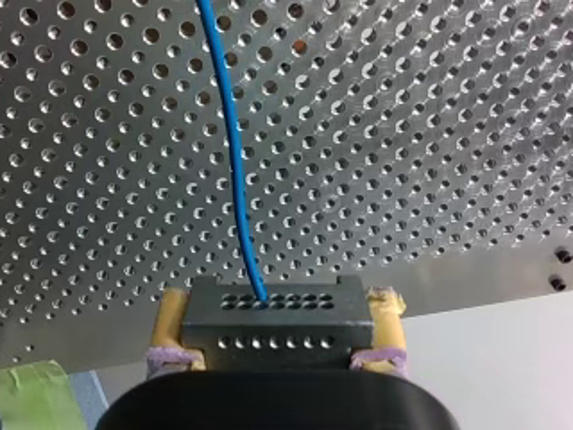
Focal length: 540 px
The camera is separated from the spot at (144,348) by 0.434 m.
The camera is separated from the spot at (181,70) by 0.310 m.
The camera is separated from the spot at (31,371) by 0.433 m.
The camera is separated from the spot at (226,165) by 0.349 m.
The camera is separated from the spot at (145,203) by 0.357 m.
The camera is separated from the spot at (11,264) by 0.376 m.
